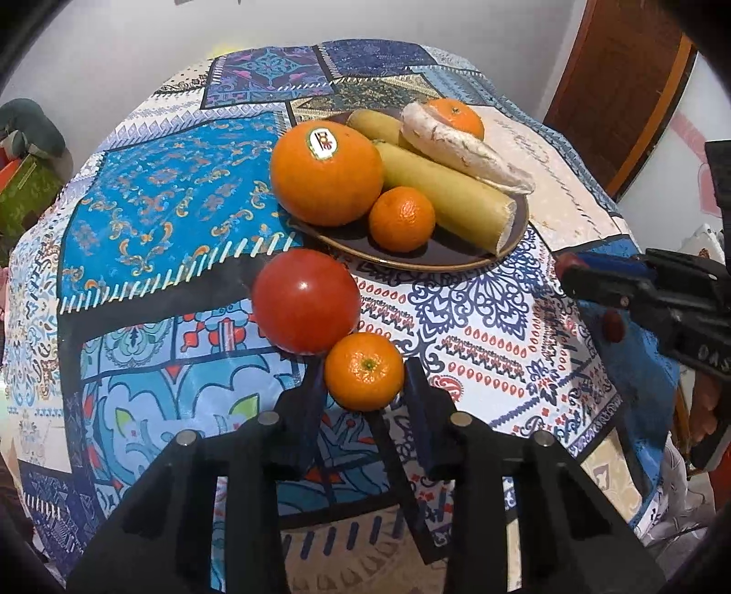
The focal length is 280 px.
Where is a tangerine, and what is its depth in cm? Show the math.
Location: (364, 368)
Edge pixels: (324, 371), (404, 371)
Size in the image = 404 - 324 = 80 px
Actual size ≈ 3.2 cm
Depth = focal length · actual size / size in the image = 280 · 3.2 / 80 = 11.2 cm
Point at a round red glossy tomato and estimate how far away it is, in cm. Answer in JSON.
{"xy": [305, 298], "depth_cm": 10.8}
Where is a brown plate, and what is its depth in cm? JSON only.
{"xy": [445, 252], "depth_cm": 16.7}
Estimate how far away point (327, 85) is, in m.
0.346
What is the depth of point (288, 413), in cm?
8.2
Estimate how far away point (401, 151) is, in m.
0.165
